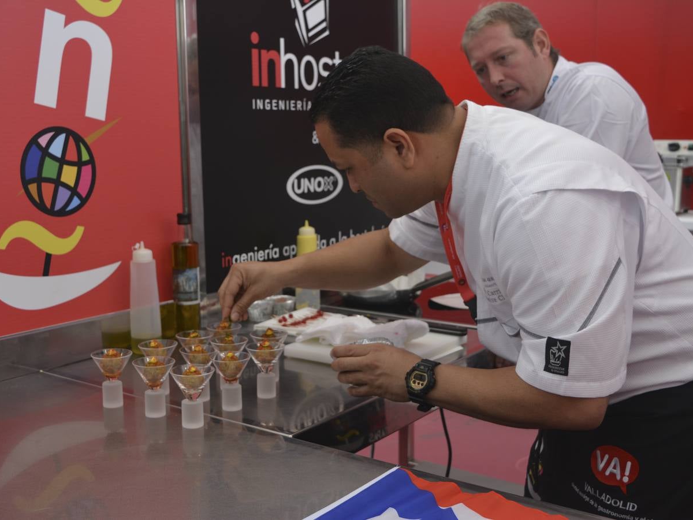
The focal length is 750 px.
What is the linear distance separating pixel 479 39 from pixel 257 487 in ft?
7.41

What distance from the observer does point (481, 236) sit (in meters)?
1.41

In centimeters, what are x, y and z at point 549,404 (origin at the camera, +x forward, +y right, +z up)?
(132, 35, -25)

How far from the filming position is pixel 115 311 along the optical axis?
2.01 m

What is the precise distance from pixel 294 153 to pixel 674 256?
1.47 metres

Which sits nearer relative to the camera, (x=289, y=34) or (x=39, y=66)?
(x=39, y=66)

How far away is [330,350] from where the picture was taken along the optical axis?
6.34 ft

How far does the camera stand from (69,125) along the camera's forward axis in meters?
1.85

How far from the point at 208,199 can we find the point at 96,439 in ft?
3.22

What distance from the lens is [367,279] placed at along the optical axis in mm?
2060

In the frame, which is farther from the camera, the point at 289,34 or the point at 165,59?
the point at 289,34

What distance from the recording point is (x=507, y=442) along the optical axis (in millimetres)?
3737

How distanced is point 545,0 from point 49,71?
3.92 metres

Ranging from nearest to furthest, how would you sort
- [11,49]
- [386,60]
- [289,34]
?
[386,60] < [11,49] < [289,34]

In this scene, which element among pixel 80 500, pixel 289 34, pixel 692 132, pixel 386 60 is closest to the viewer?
pixel 80 500

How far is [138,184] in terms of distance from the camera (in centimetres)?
204

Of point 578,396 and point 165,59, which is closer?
point 578,396

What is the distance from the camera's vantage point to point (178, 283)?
2079mm

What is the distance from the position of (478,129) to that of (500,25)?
1644 mm

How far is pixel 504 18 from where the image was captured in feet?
9.54

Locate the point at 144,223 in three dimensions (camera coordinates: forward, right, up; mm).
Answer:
(2070, -559, 102)

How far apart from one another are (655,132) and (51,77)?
3832 millimetres

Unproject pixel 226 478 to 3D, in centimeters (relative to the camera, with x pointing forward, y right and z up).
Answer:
(125, -20, -36)
